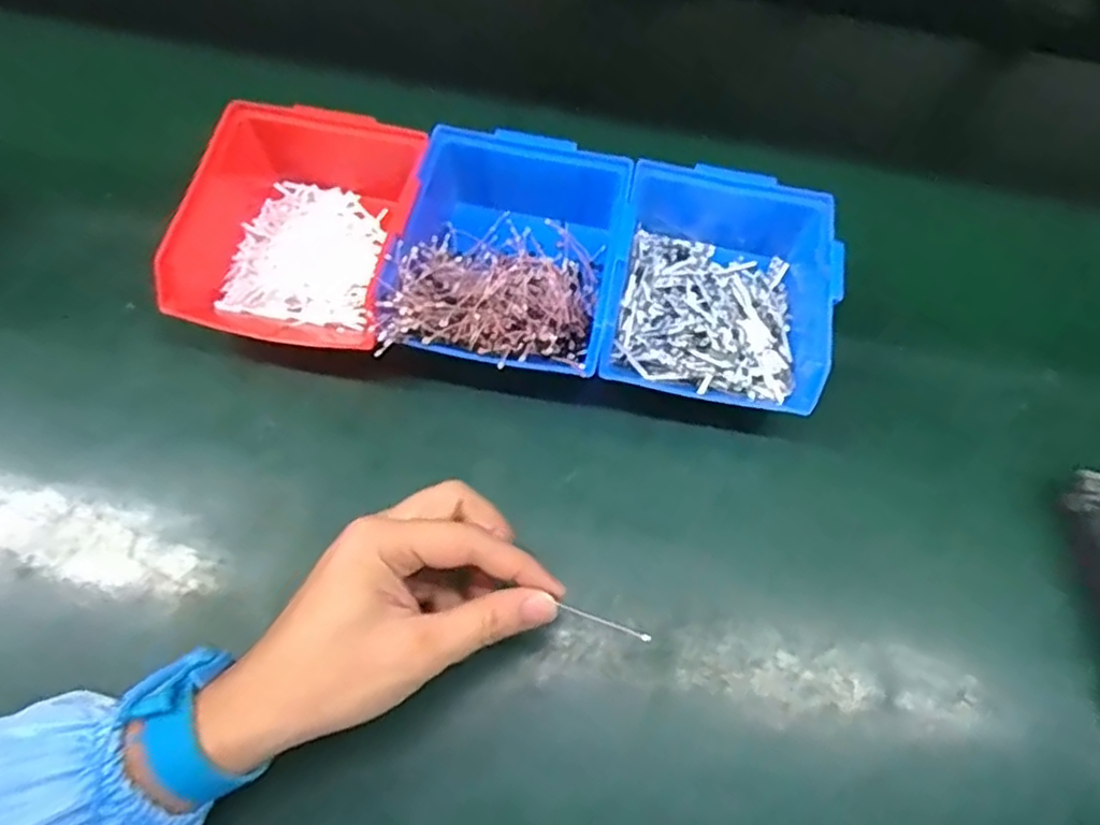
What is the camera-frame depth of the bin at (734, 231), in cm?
43.3
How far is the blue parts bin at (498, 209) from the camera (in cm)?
42.5
